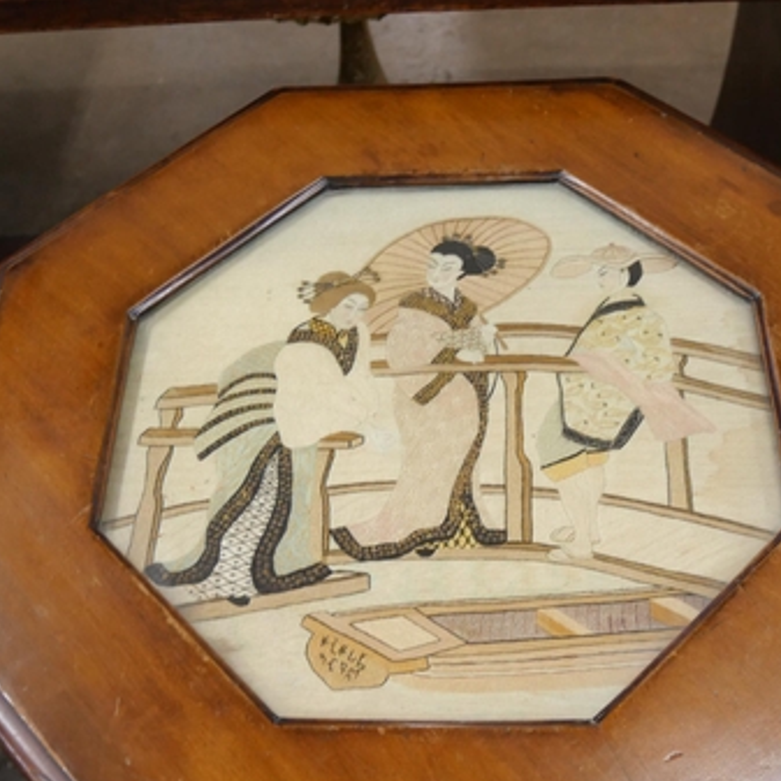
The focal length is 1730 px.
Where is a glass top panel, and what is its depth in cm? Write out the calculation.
Pixel: (446, 455)
Opposite edges: (105, 483), (772, 434)
Apparent size = sqrt((772 - 105)^2 + (483 - 434)^2) = 669 px
Actual size: about 30.9 cm
Depth = focal length * actual size / apparent size = 1730 * 30.9 / 669 = 79.9 cm
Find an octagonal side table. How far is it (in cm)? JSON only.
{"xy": [457, 529], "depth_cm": 77.3}
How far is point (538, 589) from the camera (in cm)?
75.1
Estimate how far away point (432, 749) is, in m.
0.716
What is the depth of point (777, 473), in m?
0.781
